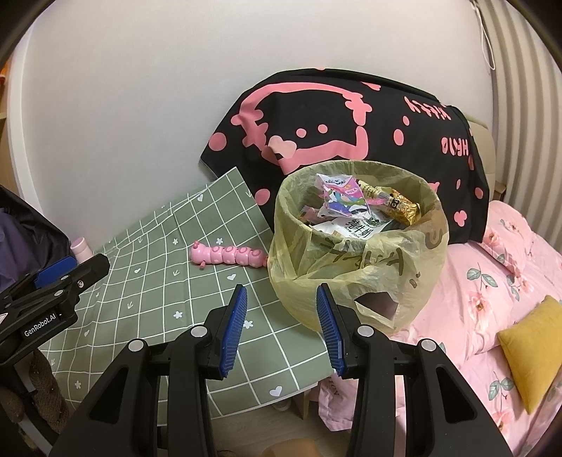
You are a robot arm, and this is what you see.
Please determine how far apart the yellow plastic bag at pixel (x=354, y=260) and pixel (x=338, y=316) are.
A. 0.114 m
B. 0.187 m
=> A. 0.114 m
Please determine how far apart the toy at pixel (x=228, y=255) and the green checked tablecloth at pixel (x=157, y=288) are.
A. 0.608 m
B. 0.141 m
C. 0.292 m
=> B. 0.141 m
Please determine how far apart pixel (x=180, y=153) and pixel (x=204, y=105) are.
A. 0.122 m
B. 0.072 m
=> A. 0.122 m
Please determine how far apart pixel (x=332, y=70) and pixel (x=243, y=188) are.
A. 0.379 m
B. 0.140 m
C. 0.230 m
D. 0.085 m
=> A. 0.379 m
